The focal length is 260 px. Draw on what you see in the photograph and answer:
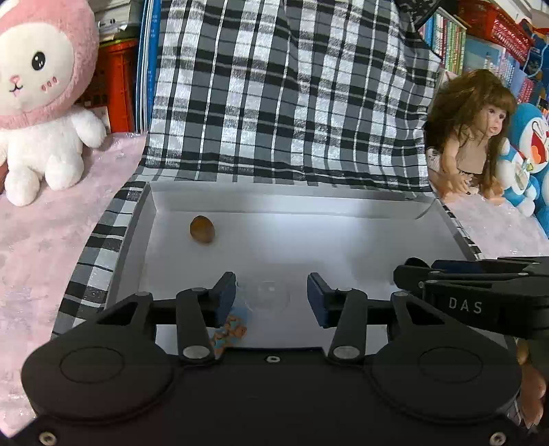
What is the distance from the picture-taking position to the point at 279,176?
0.950ft

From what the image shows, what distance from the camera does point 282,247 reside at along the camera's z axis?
0.206 metres

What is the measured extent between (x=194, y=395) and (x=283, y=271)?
0.490 feet

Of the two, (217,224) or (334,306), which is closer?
(334,306)

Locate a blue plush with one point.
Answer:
[528,154]

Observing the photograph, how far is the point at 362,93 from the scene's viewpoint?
11.91 inches

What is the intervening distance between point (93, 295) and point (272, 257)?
0.463 feet

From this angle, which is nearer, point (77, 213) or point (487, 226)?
point (77, 213)

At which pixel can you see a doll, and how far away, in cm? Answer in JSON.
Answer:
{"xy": [470, 137], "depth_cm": 31.6}

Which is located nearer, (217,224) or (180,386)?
(180,386)

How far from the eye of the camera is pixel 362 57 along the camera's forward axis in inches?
11.12

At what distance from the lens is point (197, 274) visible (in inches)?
6.95

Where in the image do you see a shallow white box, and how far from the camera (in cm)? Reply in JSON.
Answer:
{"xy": [343, 206], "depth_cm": 24.1}

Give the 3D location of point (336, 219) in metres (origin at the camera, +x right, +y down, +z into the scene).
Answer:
(0.060, 0.003, 0.239)

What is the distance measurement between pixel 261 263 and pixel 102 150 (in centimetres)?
26.6

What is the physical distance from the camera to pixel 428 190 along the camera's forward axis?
328 millimetres

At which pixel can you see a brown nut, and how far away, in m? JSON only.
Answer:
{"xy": [202, 230], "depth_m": 0.193}

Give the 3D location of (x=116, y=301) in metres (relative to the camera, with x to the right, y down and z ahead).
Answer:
(-0.092, 0.050, 0.124)

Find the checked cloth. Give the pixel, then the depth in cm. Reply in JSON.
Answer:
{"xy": [292, 89], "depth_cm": 28.3}

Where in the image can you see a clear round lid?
(266, 295)

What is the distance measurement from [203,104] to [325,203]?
17.7 cm

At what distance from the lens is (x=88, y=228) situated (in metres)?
0.190

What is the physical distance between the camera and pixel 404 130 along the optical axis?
1.083 ft
